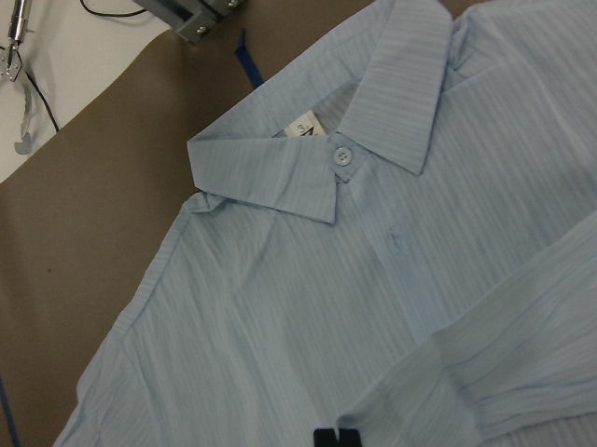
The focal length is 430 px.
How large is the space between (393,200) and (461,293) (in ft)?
0.237

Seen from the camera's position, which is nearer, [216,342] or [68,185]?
[216,342]

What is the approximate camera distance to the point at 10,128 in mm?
618

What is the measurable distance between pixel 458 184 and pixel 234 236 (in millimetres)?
168

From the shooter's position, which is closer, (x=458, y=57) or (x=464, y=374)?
(x=464, y=374)

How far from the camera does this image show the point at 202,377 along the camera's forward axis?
342 mm

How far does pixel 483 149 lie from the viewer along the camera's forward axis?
26.4cm

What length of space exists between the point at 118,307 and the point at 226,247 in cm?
12.6

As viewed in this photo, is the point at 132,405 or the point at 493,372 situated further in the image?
the point at 132,405

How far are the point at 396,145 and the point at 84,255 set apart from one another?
30.1 cm

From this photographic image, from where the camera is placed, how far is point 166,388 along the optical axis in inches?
14.05

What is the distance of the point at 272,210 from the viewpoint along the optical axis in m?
0.323

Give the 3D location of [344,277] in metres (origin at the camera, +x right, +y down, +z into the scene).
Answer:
(0.031, 0.039, 0.297)

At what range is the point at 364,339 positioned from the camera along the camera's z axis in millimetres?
288

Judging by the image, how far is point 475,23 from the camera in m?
0.268

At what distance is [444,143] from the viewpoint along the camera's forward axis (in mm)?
273

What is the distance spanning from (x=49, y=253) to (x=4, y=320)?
0.323ft

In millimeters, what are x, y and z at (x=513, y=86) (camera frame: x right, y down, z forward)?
(128, -81, 257)

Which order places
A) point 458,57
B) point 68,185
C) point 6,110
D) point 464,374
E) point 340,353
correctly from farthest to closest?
point 6,110 > point 68,185 > point 340,353 > point 458,57 > point 464,374

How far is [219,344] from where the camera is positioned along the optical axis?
0.337 meters

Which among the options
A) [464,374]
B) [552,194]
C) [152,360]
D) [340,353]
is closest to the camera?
[464,374]

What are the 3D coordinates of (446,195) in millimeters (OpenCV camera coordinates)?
(92, -17, 272)

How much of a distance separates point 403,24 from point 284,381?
0.852 feet
